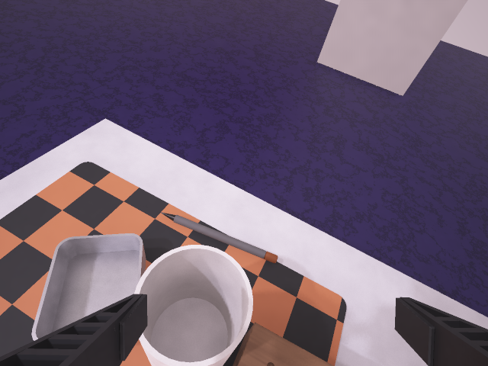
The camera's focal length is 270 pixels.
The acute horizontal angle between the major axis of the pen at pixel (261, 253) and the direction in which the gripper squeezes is 18 degrees.
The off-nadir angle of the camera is 42 degrees.
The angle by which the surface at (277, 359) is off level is 0 degrees.
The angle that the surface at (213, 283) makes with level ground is 90 degrees.
